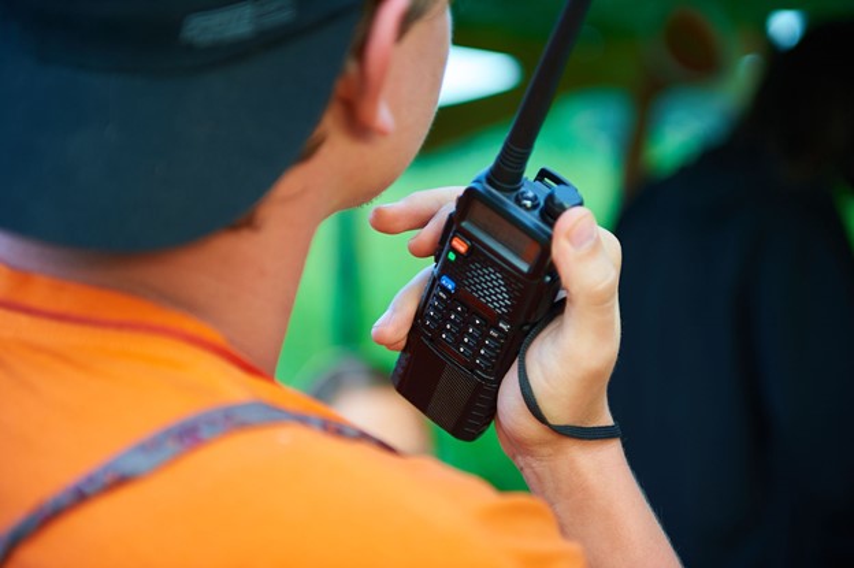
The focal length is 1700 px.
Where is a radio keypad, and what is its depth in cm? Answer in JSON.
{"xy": [464, 329], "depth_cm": 84.4}
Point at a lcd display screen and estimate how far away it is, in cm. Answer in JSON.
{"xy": [502, 234], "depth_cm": 80.4}
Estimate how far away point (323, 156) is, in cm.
73.7
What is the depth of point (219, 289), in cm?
72.3
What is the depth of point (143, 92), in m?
0.673
